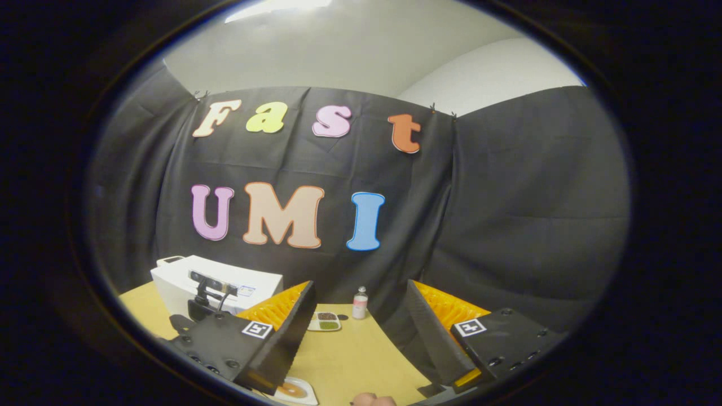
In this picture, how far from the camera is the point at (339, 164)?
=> 845 millimetres
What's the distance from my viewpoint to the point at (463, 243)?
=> 738 millimetres
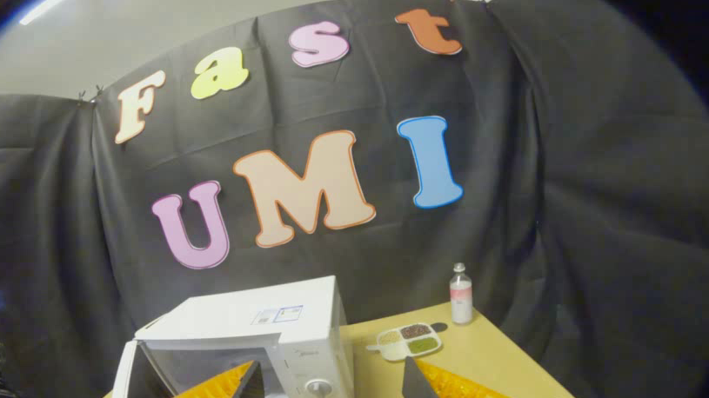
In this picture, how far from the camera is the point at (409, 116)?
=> 814 millimetres
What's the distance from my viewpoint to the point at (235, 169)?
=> 809 millimetres
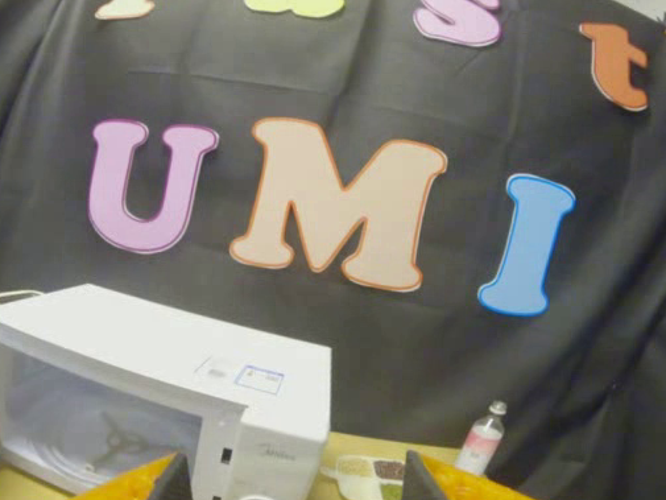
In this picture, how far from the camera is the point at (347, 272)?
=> 801 millimetres
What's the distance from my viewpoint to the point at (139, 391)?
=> 375 millimetres
